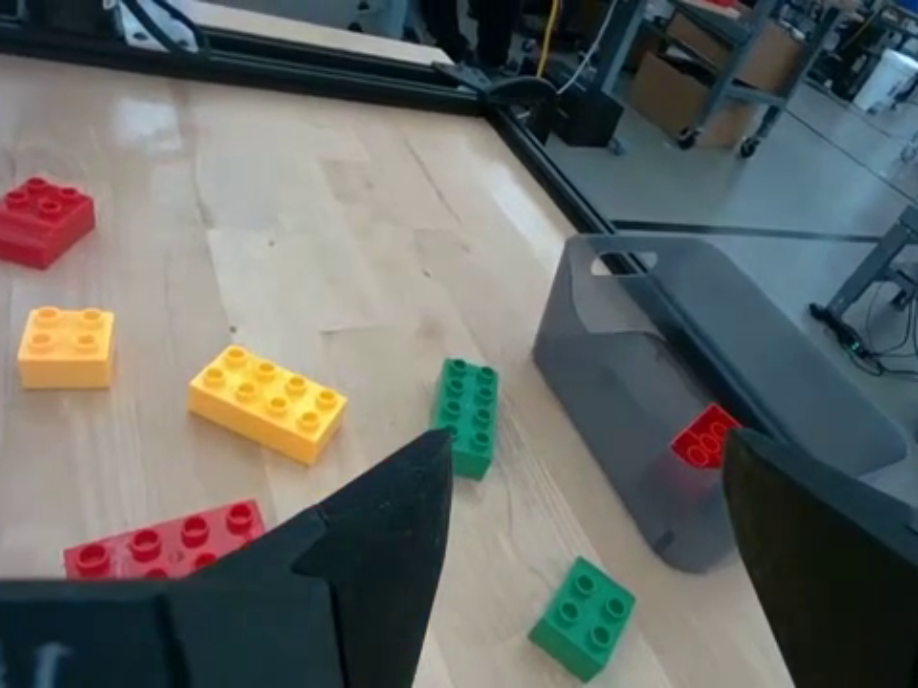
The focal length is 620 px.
Prompt: Scanning the photo from left to right, which object comes up first: the green studded plastic brick at pixel (580, 629) or the yellow brick at pixel (247, 394)?
Response: the yellow brick

Prompt: Measured horizontally, which is nearer the left border of the photo: the green studded plastic brick at pixel (580, 629) or the yellow brick at pixel (247, 394)?
Response: the yellow brick

Prompt: Suppose the gripper picks items starting from the bottom of the frame and working up. Which of the yellow brick at pixel (247, 394) or the red block at pixel (39, 218) does it pick second?
Response: the red block

